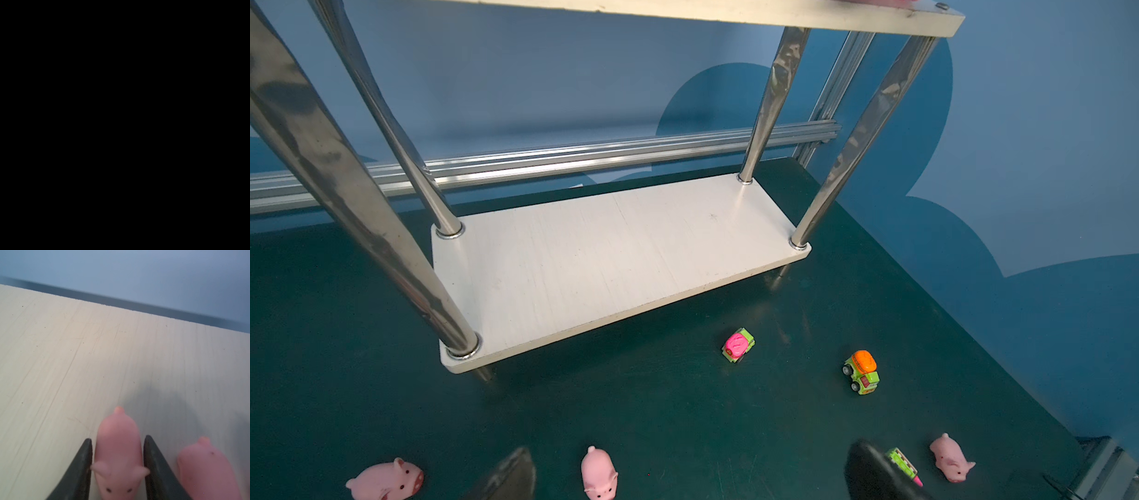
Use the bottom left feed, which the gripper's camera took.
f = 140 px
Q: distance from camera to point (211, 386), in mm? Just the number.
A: 139
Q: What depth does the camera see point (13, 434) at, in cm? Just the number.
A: 10.4
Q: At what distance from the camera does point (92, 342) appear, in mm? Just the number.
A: 151
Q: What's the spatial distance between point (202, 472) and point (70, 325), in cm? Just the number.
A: 16.9
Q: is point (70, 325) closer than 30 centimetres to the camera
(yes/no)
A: Yes.
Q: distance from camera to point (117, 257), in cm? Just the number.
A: 23.2
